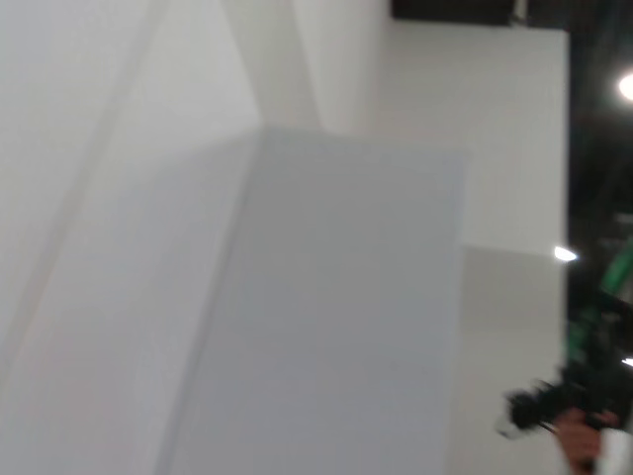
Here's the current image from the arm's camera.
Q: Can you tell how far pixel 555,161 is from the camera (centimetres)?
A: 213.8 centimetres
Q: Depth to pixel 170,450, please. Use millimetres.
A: 855 millimetres
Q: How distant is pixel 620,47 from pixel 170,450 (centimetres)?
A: 367.7 centimetres
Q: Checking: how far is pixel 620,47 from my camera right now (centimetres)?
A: 357.3 centimetres
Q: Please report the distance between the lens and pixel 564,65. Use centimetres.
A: 232.9 centimetres
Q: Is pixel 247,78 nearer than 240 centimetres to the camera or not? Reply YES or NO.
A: YES
